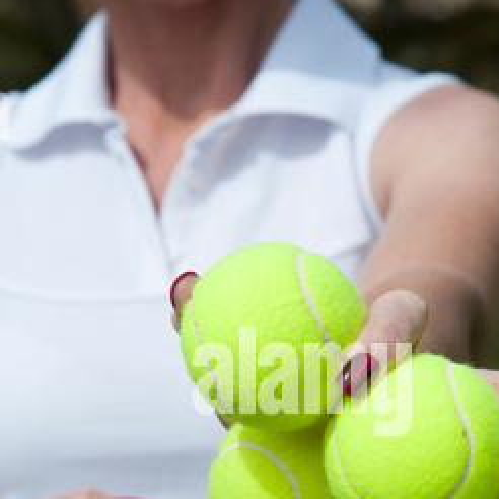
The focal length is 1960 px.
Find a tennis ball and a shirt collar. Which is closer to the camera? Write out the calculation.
Tennis ball: pixel (270, 335), depth ≈ 74.8 cm
Shirt collar: pixel (282, 80), depth ≈ 103.2 cm
Depths: 74.8 < 103.2
Closer: tennis ball
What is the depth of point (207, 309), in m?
0.756
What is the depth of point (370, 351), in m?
0.733
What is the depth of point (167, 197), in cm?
102.0
